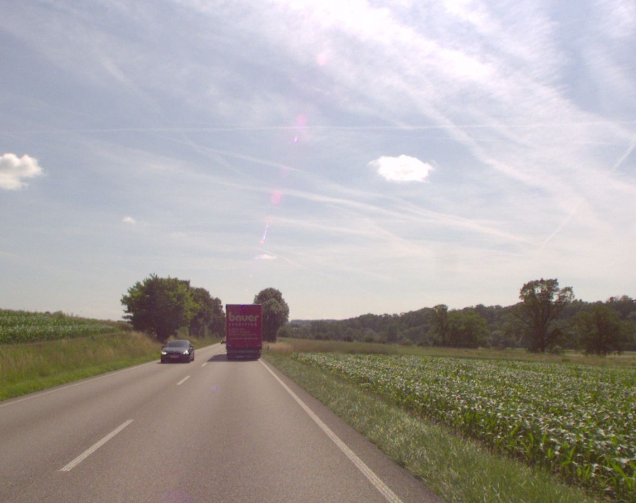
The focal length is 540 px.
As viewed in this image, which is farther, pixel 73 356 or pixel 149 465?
pixel 73 356

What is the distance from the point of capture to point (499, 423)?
10.7 m

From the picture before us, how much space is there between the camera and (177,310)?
2462 inches

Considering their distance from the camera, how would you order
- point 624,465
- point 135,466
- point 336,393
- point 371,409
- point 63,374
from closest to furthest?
point 135,466, point 624,465, point 371,409, point 336,393, point 63,374

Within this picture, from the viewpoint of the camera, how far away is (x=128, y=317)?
214ft

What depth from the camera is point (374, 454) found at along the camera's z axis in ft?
22.8

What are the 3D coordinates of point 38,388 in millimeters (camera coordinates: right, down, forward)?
(-8477, 3980, 14881)

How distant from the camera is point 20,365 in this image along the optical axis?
63.5ft

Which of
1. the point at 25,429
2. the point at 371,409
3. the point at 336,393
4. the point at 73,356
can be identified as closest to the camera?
the point at 25,429

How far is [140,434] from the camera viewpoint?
8.06 meters

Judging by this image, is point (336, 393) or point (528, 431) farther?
point (336, 393)

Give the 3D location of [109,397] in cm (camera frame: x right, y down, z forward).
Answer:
(-554, 373, 1323)

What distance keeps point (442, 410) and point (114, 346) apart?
3364cm

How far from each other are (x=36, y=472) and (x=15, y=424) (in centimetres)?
386

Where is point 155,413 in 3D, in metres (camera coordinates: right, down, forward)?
(-3.29, 3.19, 10.19)

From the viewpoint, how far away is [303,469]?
6.00m

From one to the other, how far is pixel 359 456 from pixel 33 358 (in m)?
20.6

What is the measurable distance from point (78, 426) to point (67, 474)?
3597 millimetres

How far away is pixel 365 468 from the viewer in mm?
6175

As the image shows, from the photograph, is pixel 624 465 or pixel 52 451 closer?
pixel 52 451

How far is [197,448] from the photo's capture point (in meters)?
6.97

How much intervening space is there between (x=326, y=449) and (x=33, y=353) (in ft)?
69.4

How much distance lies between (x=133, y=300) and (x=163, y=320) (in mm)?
8151
